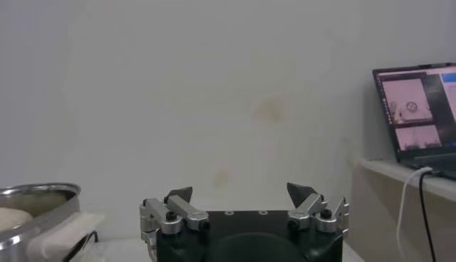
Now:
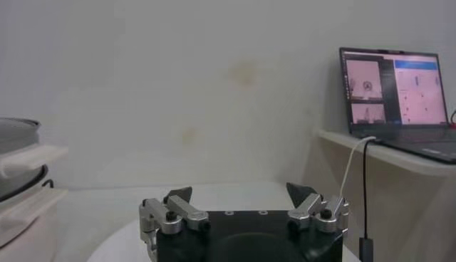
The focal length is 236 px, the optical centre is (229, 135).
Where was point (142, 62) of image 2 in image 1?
[171, 109]
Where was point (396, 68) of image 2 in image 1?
[445, 83]
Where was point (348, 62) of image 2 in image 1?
[384, 84]
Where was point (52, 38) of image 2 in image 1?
[92, 98]
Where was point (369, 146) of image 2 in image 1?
[425, 179]
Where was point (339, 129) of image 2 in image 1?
[384, 157]
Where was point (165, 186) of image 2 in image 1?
hidden
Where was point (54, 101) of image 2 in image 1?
[95, 154]
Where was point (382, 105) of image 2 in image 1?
[433, 126]
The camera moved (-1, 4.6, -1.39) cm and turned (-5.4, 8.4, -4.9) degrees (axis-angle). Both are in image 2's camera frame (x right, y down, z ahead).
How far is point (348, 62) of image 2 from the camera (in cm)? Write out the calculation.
In image 1: (384, 84)
Lens distortion: small
Corrected for the turn = (384, 84) rotated by (5.4, -8.4, 4.9) degrees = (346, 77)
Disparity in y = 77 - 62 = 15 px
Pixels from centre = 77 - 135 = -58 px
Depth = (focal length · move down - pixels from centre · move ahead) / disparity = (236 · 4.6 - (-58) · (-1.39)) / 15 = (1085.6 - 80.62) / 15 = 1004.98 / 15 = 67.0 cm
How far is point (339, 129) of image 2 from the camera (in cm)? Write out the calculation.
In image 1: (384, 157)
Lens distortion: small
Corrected for the turn = (384, 157) rotated by (5.4, -8.4, 4.9) degrees = (337, 144)
Disparity in y = 144 - 129 = 15 px
Pixels from centre = 144 - 135 = 9 px
Depth = (focal length · move down - pixels from centre · move ahead) / disparity = (236 · 4.6 - 9 · (-1.39)) / 15 = (1085.6 - (-12.51)) / 15 = 1098.11 / 15 = 73.2 cm
